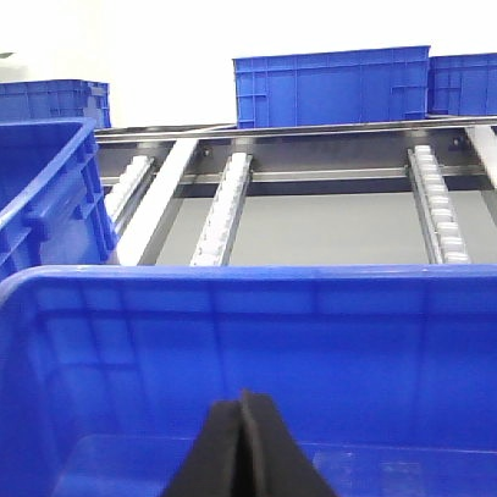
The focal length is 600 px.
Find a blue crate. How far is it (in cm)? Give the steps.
Position in the image: (375, 84)
Edges: (237, 94), (426, 82)
Span in pixels = √((426 − 237)² + (94 − 82)²) = 189 px
Real span ≈ 37.9 cm
Depth = focal length × real span / span in pixels = 600 × 37.9 / 189 = 120.3 cm
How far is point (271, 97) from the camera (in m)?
1.24
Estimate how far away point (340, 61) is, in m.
1.20
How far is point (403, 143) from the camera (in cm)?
93.9
